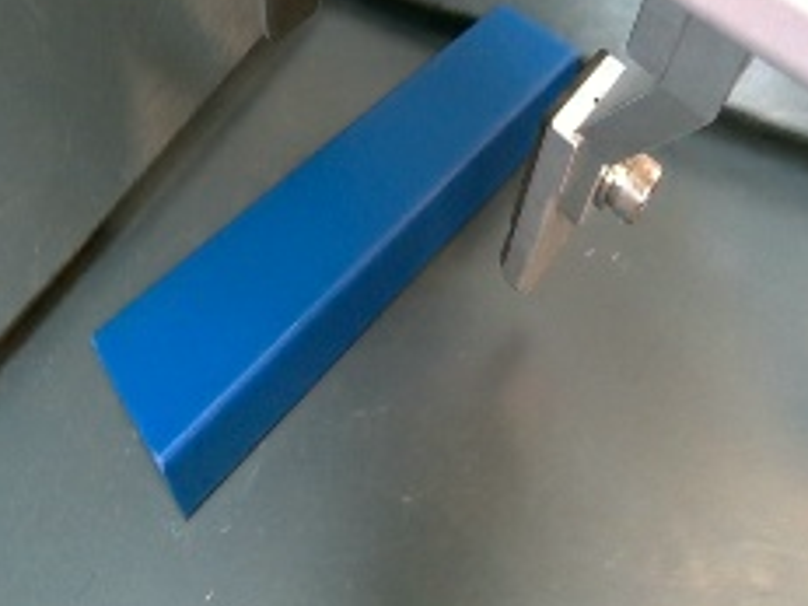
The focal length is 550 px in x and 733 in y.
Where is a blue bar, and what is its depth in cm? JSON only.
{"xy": [236, 334], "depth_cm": 12.0}
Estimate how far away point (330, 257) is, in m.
0.131
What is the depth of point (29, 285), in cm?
14.0
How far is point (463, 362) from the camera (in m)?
0.140
